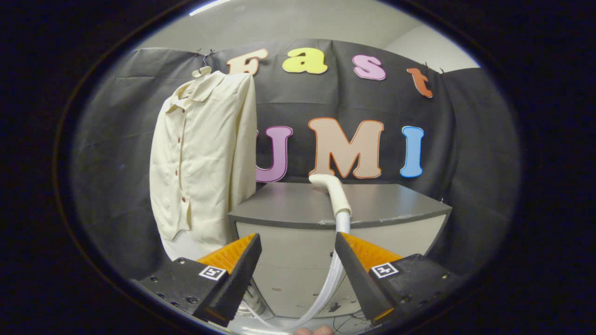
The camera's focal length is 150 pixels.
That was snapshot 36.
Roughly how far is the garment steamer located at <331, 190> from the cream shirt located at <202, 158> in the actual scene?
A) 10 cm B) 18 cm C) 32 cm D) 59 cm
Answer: C
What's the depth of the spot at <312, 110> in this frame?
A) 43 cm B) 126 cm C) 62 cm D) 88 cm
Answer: C
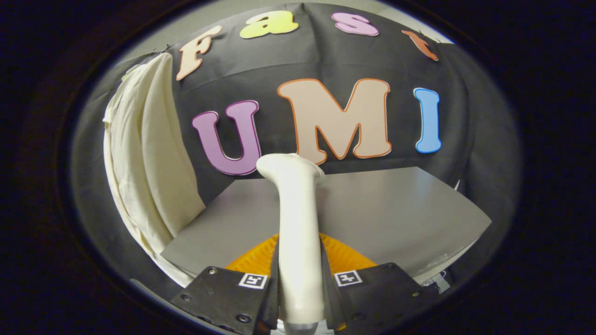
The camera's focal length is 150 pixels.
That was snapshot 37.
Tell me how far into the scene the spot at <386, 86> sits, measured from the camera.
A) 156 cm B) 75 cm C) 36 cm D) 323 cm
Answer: C
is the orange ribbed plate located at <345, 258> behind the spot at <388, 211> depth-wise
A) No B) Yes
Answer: A
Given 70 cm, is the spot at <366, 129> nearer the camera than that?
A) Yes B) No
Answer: A
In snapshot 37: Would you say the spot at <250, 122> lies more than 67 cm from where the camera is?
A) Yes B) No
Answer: B
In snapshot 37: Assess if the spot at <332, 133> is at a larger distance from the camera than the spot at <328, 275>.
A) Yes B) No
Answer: A
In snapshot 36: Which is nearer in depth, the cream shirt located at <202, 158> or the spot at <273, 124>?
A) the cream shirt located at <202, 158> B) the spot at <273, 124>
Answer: A
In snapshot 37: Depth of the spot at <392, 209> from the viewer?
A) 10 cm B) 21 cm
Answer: B
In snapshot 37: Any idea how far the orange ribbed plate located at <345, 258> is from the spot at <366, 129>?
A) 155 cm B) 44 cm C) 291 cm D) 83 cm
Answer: B
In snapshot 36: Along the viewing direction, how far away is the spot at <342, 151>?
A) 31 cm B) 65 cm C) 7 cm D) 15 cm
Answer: B
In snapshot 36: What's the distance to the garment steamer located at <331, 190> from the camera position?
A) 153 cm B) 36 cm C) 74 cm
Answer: B
